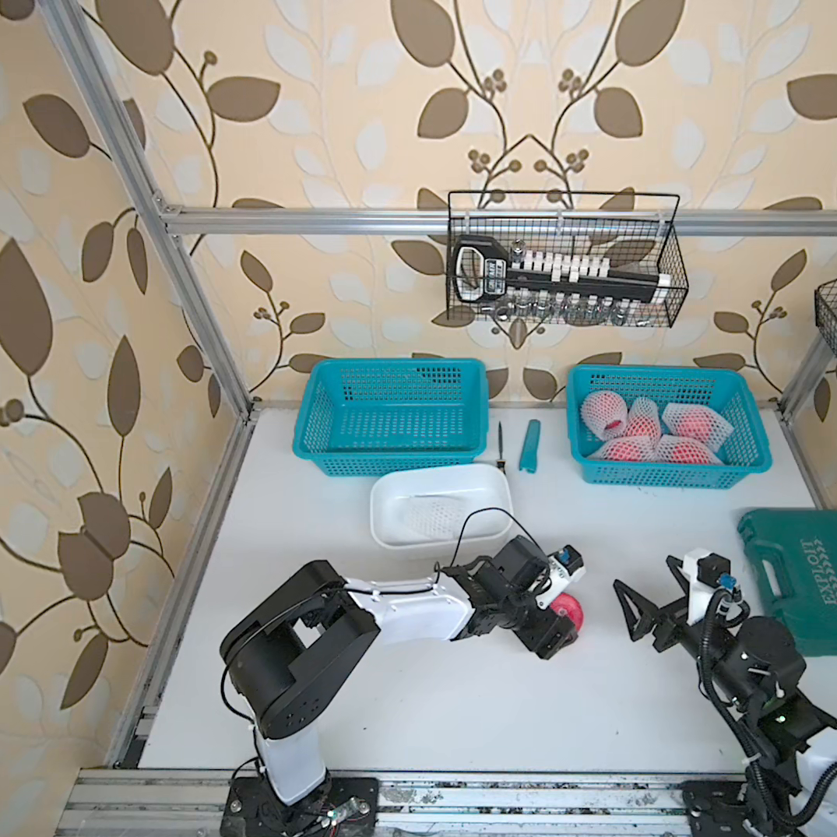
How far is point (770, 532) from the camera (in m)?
0.97
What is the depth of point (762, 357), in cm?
117.5
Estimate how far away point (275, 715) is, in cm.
46.3
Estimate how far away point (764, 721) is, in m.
0.64
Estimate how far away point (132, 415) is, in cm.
90.9
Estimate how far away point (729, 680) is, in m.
0.68
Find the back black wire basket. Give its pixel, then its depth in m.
(525, 258), 0.826 m
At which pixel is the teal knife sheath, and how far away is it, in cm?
(529, 451), 115.6 cm
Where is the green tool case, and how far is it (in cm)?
(824, 583), 90.4 cm
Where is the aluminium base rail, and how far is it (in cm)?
(124, 828), 73.9 cm
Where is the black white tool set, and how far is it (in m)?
(485, 267), 0.847 m
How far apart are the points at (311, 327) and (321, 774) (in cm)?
79.6
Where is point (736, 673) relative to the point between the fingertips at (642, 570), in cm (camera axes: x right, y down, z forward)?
6.1, 8.7, -15.7
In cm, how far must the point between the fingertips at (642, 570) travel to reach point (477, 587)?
25.6
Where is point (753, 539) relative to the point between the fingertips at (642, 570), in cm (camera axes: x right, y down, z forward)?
23.5, -2.0, 16.9
